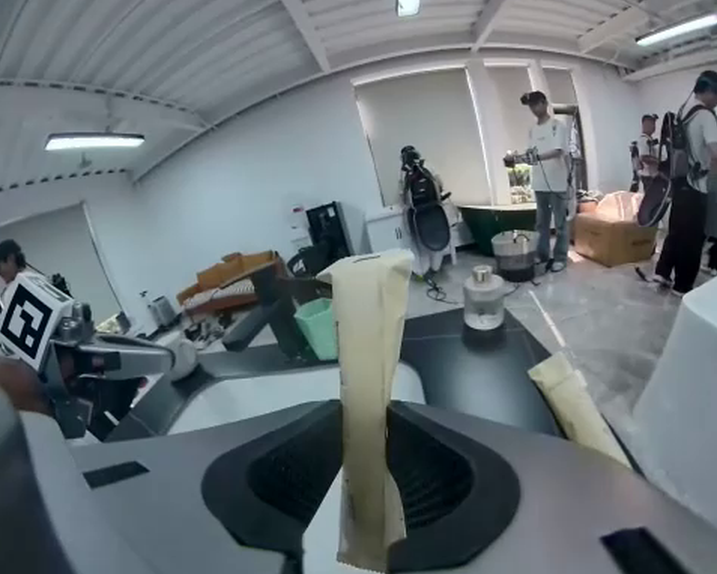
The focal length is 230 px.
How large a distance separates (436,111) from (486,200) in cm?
139.1

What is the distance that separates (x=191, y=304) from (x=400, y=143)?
3756 millimetres

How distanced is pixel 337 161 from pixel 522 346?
9.983 feet

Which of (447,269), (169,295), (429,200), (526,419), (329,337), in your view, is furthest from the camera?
(169,295)

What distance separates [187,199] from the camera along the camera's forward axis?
2.984 meters

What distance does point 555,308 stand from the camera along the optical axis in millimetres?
1336

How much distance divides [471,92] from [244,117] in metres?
3.083

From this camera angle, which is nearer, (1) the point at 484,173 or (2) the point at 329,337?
(2) the point at 329,337

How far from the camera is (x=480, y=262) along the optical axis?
244.0cm

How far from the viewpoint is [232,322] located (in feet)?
9.091

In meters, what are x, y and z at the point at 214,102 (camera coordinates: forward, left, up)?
(2.243, 1.919, 2.413)

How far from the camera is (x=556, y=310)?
4.314 ft

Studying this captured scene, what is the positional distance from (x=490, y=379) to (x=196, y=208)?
4.090 meters

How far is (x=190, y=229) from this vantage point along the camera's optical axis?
10.365 ft

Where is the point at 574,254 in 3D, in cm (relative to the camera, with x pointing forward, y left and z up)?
(192.6, -240.9, 37.2)

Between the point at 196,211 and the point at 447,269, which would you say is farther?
the point at 196,211

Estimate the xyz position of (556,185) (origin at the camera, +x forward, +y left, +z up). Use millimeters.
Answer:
(1515, -1746, 913)

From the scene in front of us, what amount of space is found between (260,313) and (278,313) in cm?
3.2

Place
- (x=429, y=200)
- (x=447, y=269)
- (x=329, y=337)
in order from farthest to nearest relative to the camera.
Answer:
1. (x=447, y=269)
2. (x=429, y=200)
3. (x=329, y=337)

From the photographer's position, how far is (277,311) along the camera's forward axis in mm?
365

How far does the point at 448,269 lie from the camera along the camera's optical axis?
249.3 centimetres

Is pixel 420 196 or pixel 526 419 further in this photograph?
pixel 420 196

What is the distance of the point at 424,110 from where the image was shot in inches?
97.15
